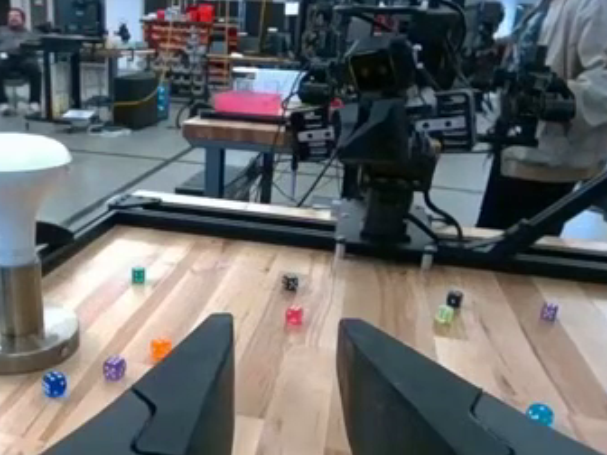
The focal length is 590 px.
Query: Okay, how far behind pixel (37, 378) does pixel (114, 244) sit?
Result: 259 mm.
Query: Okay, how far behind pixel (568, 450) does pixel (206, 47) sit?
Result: 4338 mm.
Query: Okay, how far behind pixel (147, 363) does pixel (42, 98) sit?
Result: 3970 mm.
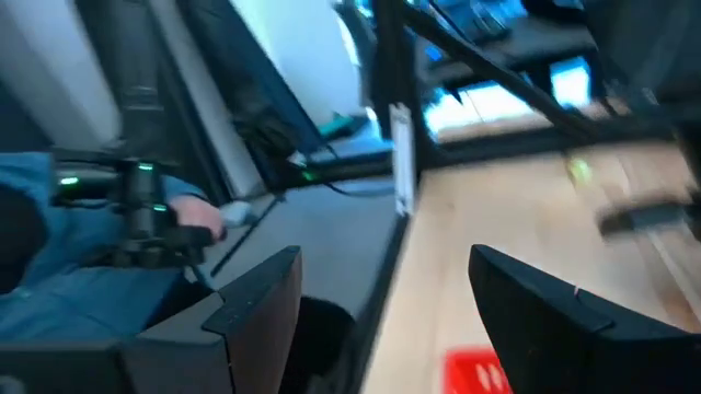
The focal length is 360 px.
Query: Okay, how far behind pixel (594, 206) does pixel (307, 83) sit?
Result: 2874 mm.
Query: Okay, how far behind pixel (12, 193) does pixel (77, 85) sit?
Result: 1717 mm.
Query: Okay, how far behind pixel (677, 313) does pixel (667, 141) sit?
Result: 180 mm.
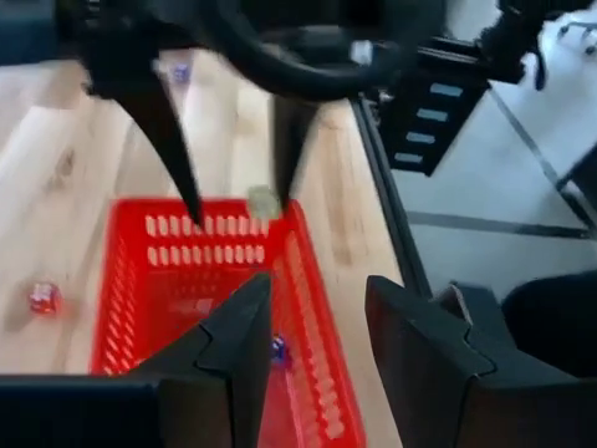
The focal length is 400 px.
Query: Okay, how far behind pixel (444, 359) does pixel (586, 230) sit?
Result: 1822 mm.
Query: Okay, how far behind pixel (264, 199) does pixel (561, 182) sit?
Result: 1893 mm.
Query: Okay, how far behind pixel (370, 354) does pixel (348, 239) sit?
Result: 64 mm.
